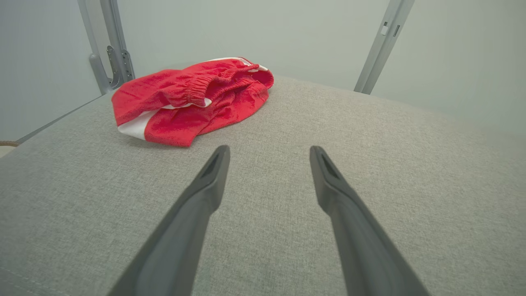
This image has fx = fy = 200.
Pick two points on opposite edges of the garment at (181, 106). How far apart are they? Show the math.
Physical size ~ 19.8 cm
Edge pixels: (116, 120), (268, 88)
Size in the image = sqrt((268 - 116)**2 + (120 - 88)**2) = 155 px
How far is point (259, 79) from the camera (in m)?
0.36
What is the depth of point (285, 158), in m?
0.24
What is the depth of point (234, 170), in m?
0.21
